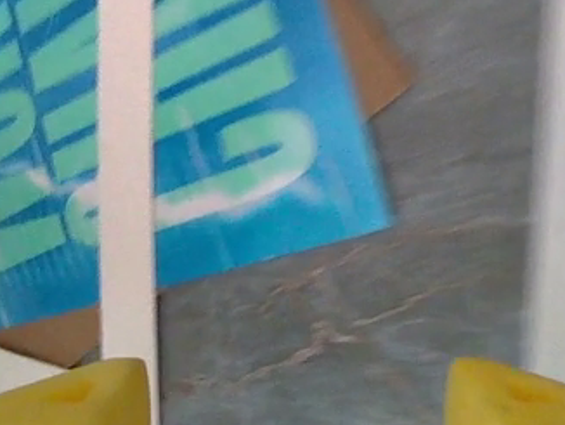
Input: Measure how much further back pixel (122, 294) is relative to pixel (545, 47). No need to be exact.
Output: 9 cm
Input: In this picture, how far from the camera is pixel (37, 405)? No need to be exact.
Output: 8 cm
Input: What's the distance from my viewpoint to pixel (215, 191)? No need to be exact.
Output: 20 cm
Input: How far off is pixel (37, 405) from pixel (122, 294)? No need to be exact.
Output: 15 cm
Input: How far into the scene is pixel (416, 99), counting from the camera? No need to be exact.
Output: 16 cm
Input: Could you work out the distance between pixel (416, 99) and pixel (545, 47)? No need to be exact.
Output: 3 cm
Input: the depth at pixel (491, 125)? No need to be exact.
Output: 16 cm
